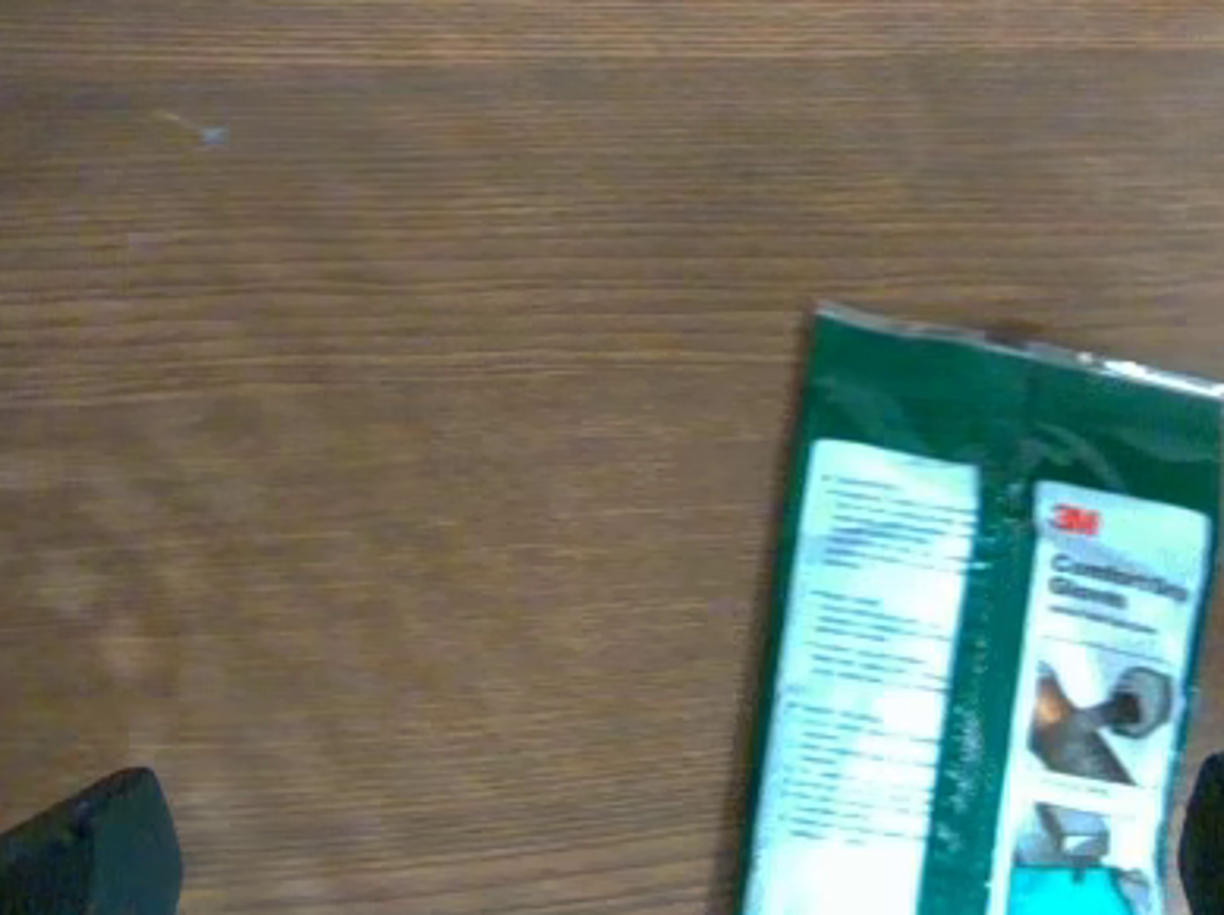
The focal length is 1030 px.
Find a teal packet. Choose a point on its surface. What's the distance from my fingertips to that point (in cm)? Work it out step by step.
Where the fingertips would meet: pixel (675, 822), depth ≈ 9.5 cm
Teal packet: pixel (1002, 526), depth ≈ 31.5 cm
Forward = object depth − fingertip depth = 31.5 − 9.5 = 22.0 cm
Right of the fingertips ≈ 9.8 cm
Down from the fingertips ≈ -1.4 cm
Distance = √(forward² + right² + down²) = √(22.0² + 9.8² + (-1.4)²) = 24.1 cm
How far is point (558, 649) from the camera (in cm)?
31.0
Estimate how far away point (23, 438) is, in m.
0.30
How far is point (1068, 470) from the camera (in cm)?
32.1
